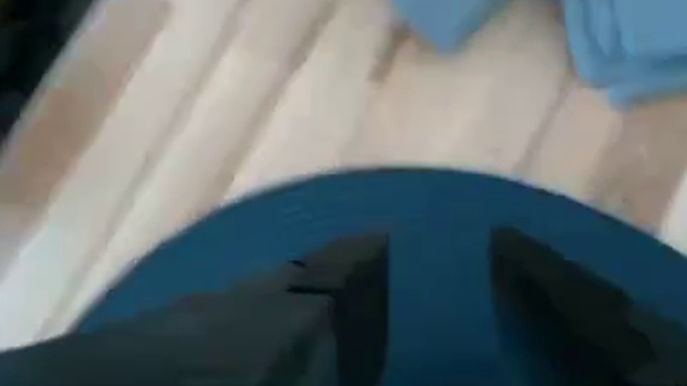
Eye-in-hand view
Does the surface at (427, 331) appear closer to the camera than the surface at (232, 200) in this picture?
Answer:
Yep.
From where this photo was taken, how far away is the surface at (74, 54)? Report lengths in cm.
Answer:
32.5
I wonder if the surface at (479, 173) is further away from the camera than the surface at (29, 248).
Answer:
Nope.
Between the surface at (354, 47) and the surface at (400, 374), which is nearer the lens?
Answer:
surface at (400, 374)
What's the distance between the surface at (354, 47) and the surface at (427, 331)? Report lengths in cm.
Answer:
13.2
